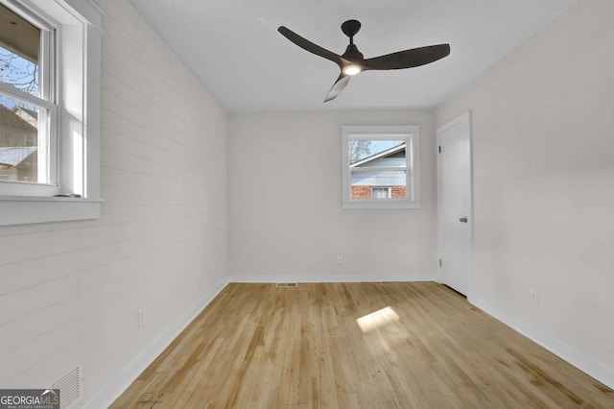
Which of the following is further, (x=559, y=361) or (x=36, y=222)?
(x=559, y=361)

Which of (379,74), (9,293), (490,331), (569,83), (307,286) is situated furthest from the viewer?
(307,286)

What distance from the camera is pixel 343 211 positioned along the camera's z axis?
4152mm

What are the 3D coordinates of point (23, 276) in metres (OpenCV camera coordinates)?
(-1.20, 0.31, 1.16)

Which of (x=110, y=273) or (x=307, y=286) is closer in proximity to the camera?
(x=110, y=273)

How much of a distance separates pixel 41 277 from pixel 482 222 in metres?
3.61

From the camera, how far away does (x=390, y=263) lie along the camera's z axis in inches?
163

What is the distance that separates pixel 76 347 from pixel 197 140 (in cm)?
220

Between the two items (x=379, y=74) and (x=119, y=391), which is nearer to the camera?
(x=119, y=391)

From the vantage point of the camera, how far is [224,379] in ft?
6.02

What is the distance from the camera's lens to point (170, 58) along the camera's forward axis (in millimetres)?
2428

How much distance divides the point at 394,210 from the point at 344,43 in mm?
2515

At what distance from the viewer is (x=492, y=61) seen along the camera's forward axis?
2.75 metres

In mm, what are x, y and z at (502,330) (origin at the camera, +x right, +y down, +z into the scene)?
(1801, 1164, 2529)

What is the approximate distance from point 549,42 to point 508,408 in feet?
8.68

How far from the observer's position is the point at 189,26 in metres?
2.17

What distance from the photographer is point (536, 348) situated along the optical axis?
86.7 inches

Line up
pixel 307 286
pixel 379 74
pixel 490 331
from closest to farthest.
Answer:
pixel 490 331 → pixel 379 74 → pixel 307 286

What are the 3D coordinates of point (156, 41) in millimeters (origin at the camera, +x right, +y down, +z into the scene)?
(-1210, -1311, 2211)

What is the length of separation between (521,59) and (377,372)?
2.91 m

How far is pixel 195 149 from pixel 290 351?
224cm

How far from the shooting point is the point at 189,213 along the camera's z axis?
2838mm

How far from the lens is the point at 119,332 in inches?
68.5
